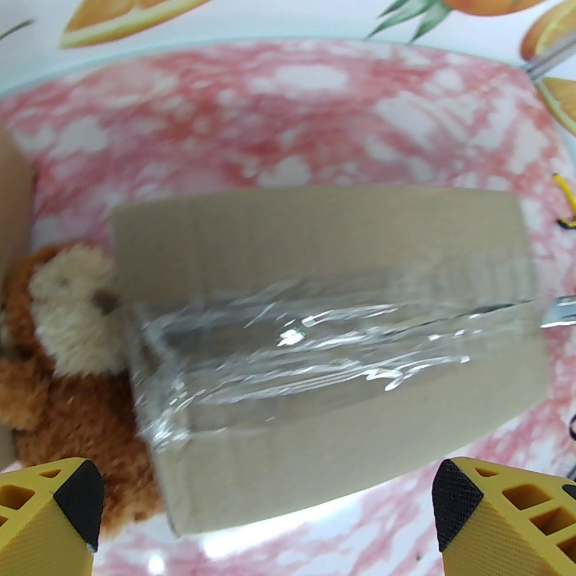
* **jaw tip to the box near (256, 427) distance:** 5.2 centimetres
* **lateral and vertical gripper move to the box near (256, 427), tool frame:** right 0.3 centimetres; down 2.8 centimetres
